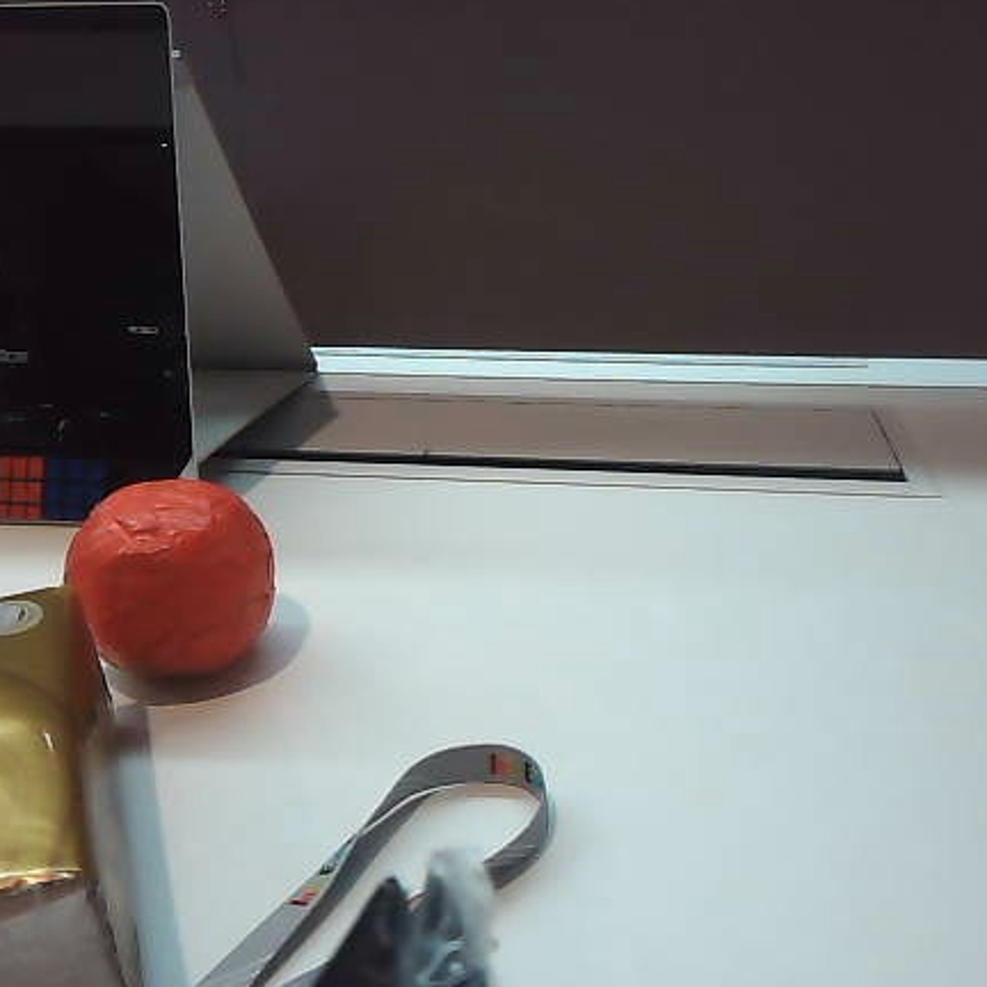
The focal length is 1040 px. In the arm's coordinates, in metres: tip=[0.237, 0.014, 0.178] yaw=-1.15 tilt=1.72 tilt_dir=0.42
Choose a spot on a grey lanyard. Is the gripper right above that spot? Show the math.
Grey lanyard: at (437, 805)
Where the gripper would land: below the picture
Offset right in the picture ≈ -0.024 m
Offset up in the picture ≈ 0.189 m
Picture right, in the arm's axes = (cos(yaw), sin(yaw)) = (cos(-1.15), sin(-1.15)) = (0.408, -0.913)
Picture up, in the arm's axes = (-sin(yaw), cos(yaw)) = (0.913, 0.408)
Move = offset right · picture right + offset up · picture up = -0.024 · (0.408, -0.913) + 0.189 · (0.913, 0.408) = (0.163, 0.099) m
Target = tip + move = (0.237, 0.014) + (0.163, 0.099) = (0.400, 0.113) m
Distance to move = √(0.163² + 0.099²) = 0.191 m
Lined up (within 0.02 m)? 0.191 ≥ 0.02, so no
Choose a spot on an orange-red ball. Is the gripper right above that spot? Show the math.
Orange-red ball: at (172, 579)
Where the gripper would land: below the picture
Offset right in the picture ≈ -0.115 m
Offset up in the picture ≈ 0.237 m
Picture right, in the arm's axes = (cos(yaw), sin(yaw)) = (cos(-1.15), sin(-1.15)) = (0.408, -0.913)
Picture up, in the arm's axes = (-sin(yaw), cos(yaw)) = (0.913, 0.408)
Move = offset right · picture right + offset up · picture up = -0.115 · (0.408, -0.913) + 0.237 · (0.913, 0.408) = (0.169, 0.202) m
Target = tip + move = (0.237, 0.014) + (0.169, 0.202) = (0.406, 0.216) m
Distance to move = √(0.169² + 0.202²) = 0.263 m
Lined up (within 0.02 m)? 0.263 ≥ 0.02, so no
